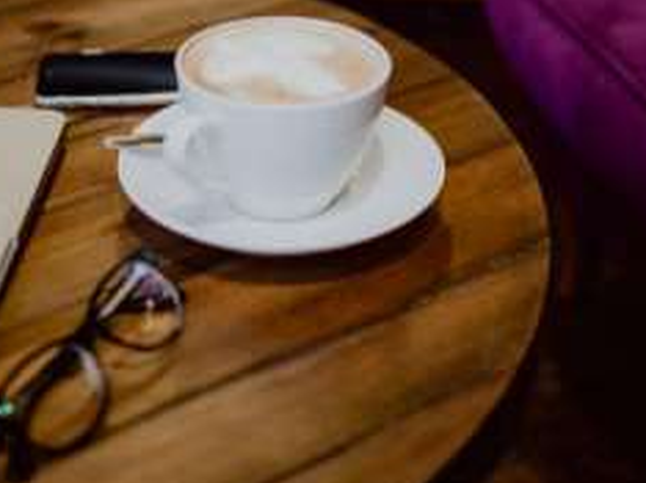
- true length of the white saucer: 0.152 m.
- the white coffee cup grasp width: 0.099 m.
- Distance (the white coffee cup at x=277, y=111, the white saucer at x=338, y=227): 0.073 m.
